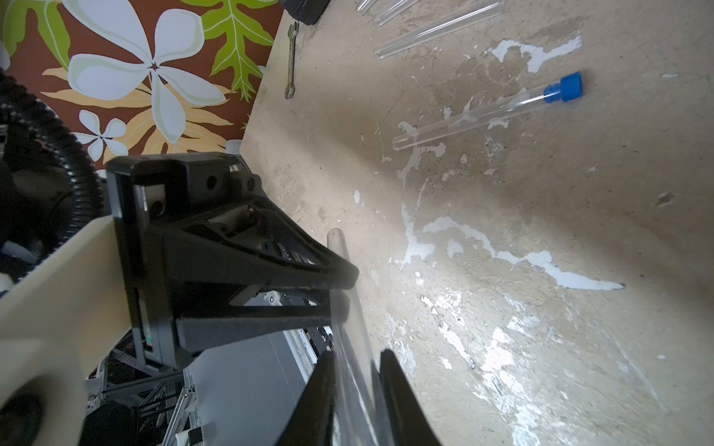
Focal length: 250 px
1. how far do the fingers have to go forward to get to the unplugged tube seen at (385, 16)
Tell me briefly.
34.1 centimeters.
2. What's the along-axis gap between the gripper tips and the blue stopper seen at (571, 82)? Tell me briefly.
13.3 centimeters in the pointing direction.
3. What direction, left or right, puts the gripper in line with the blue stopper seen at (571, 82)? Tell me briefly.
Right, no doubt.
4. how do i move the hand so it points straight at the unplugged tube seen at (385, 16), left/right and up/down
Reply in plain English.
3.6 centimeters to the right and 16.7 centimeters up to line up with the unplugged tube seen at (385, 16).
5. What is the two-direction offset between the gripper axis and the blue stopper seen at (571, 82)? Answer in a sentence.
The alignment correction needed for the blue stopper seen at (571, 82) in the gripper's own frame is 14.7 centimeters to the right and 9.1 centimeters up.
